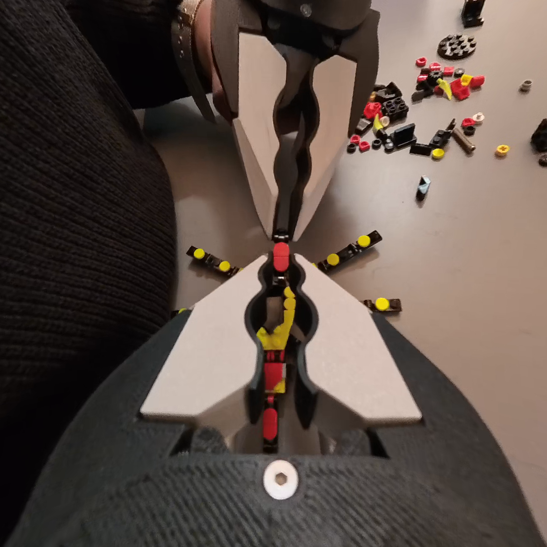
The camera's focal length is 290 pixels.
The actual distance between pixel 47,480 and pixel 336,213 is close to 211mm.
When pixel 336,213 and pixel 151,423 are compared by camera distance, the farther is pixel 336,213.
Relative to the camera, pixel 109,338 sits at a depth of 162mm.
Looking through the camera, pixel 16,210 is about 134mm away.
